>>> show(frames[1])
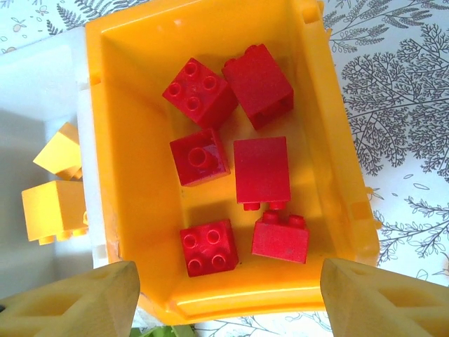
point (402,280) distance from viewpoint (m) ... 0.072
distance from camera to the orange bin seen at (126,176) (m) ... 0.145
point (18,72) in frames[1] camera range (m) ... 0.165
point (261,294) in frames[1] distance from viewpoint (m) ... 0.149
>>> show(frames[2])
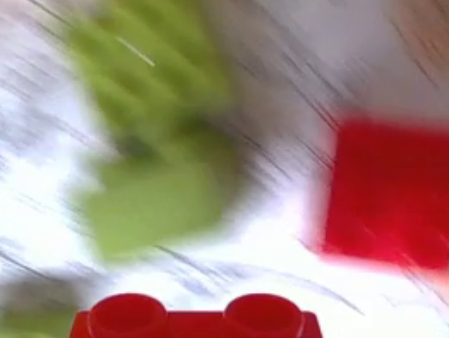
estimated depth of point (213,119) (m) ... 0.167
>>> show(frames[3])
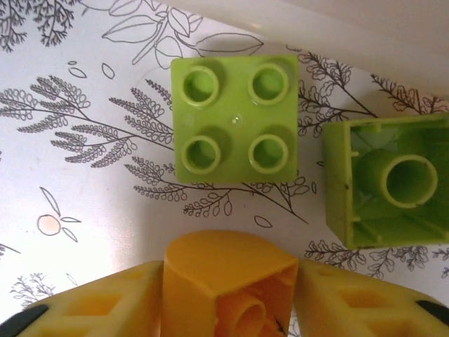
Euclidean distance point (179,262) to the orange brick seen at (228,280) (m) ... 0.016
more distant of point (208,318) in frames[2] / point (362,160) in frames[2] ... point (362,160) in frames[2]
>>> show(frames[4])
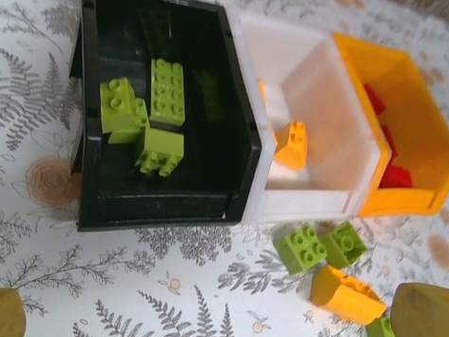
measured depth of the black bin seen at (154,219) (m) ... 0.253
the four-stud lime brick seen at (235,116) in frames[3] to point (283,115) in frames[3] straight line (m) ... 0.012
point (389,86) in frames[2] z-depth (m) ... 0.157
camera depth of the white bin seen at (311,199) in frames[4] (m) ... 0.315
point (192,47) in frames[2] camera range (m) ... 0.146
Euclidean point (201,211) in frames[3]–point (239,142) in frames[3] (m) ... 0.034
